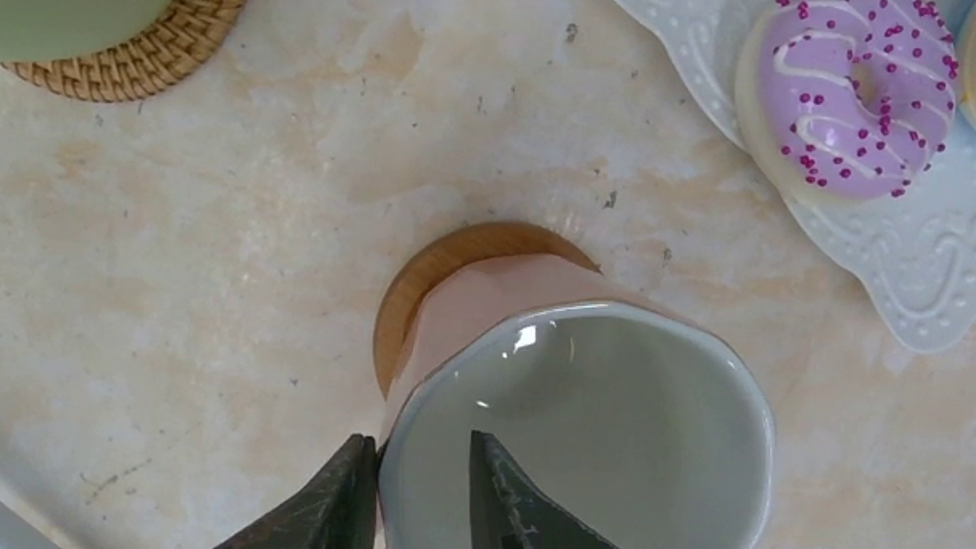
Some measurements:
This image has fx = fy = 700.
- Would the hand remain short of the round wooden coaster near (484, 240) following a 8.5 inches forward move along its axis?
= No
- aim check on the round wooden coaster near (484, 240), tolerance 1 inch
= No
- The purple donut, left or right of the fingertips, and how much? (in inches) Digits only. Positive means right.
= 4.8
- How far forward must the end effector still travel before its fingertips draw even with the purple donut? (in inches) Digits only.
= 4.3
